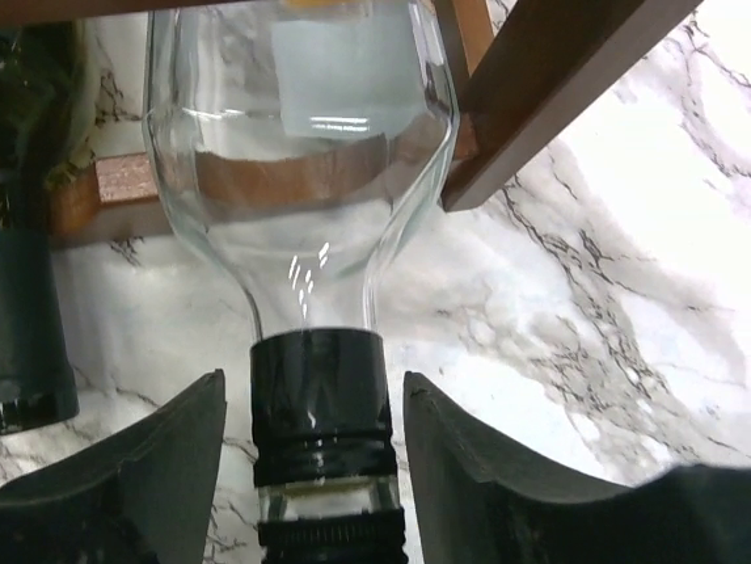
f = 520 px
Cutting away the image from the bottom up, is the green wine bottle at [4, 105] gone before the black cap at [19, 387]? Return JSON.
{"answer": "no"}
From the camera's view, to which side is the black cap at [19, 387] displaced from the gripper, left or right? Return JSON.
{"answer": "left"}
If the image were flipped top to bottom before planning, on which side, left or right, would the black cap at [19, 387] appear? Return JSON.
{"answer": "left"}
Is the gripper's left side, from the camera's view, the side facing the green wine bottle at [4, 105]? Return JSON.
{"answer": "yes"}
